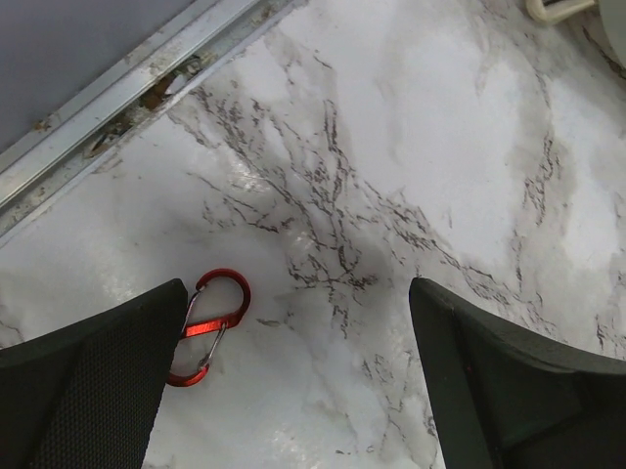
**Let me check the distance from the red clip seen at [207, 322] to the spot at [74, 409]. (Unit: mm) Return JSON.**
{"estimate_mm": 75}

**Let me check the distance from the spot at [339, 409] to the metal rail seen at [127, 88]. (Unit: mm) Return JSON.**
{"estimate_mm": 165}

**Let me check the distance from the spot at [19, 413] to the spot at [165, 196]. (Unit: mm) Return JSON.**
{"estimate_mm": 97}

**Let me check the distance from the spot at [460, 179] to the spot at [388, 195]. (Unit: mm) Return JSON.**
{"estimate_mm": 34}

**Quick one: depth of the red clip seen at [207, 322] (mm)? Return JSON.**
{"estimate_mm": 153}

